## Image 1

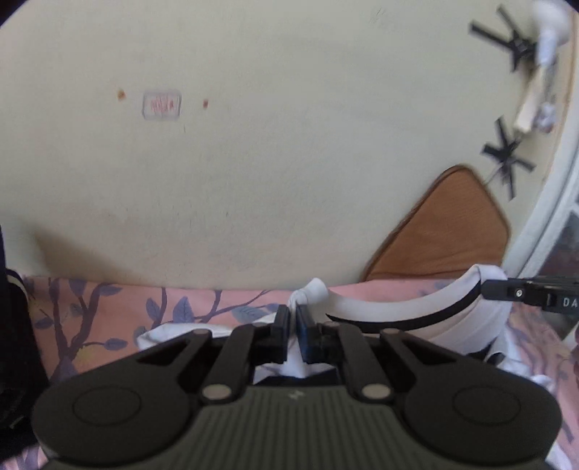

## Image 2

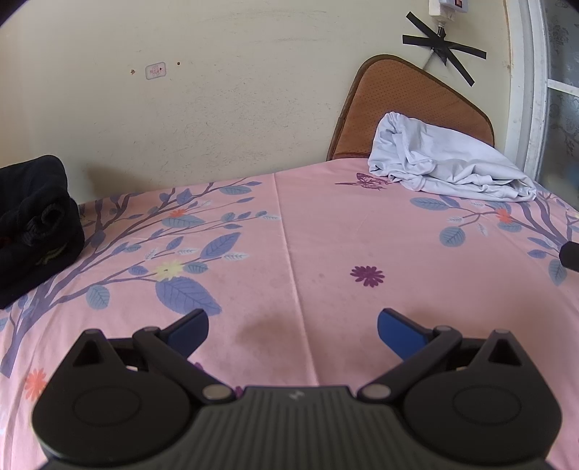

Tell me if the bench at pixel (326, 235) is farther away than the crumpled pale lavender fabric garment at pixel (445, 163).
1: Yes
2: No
2: No
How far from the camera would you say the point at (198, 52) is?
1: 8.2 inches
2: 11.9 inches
2: 11.9 inches
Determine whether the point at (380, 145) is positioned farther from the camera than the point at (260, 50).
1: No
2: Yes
2: Yes
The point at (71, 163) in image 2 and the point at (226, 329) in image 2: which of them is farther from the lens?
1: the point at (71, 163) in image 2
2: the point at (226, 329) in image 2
1: the point at (71, 163) in image 2
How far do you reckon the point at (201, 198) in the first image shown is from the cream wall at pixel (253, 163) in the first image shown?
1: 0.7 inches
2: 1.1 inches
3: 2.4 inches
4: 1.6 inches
3: 2.4 inches
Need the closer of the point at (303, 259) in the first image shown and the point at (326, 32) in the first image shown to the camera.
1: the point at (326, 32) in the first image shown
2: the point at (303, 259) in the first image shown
1: the point at (326, 32) in the first image shown
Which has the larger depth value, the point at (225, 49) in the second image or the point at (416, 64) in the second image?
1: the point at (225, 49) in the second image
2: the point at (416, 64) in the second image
2: the point at (416, 64) in the second image
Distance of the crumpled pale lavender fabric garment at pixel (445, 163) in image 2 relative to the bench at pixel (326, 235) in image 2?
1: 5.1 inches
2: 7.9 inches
2: 7.9 inches
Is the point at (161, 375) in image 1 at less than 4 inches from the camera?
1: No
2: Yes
2: Yes
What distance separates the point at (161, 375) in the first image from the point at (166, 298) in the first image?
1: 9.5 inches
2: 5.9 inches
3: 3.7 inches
1: 9.5 inches
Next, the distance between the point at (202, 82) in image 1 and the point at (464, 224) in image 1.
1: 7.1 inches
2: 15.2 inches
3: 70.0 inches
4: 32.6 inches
2: 15.2 inches
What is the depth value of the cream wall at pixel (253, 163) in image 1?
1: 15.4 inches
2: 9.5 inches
2: 9.5 inches
